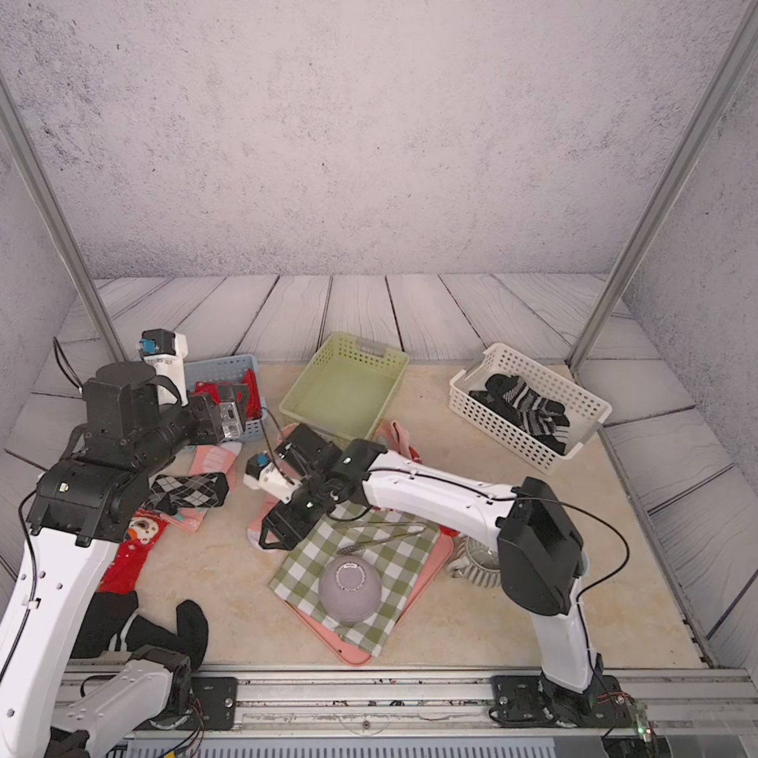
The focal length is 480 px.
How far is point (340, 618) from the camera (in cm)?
82.3
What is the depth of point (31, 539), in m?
0.409
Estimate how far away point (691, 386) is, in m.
0.886
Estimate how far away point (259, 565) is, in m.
0.896
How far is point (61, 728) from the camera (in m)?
0.462
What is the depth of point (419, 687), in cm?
76.7
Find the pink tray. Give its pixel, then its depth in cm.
(440, 556), 88.7 cm
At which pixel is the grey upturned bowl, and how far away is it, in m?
(350, 588), 0.798 m
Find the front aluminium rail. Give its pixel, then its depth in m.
(299, 698), 0.759 m
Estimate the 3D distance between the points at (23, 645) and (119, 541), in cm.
10.4
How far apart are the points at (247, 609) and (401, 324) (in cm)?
73.2
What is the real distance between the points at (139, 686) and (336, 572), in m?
0.345
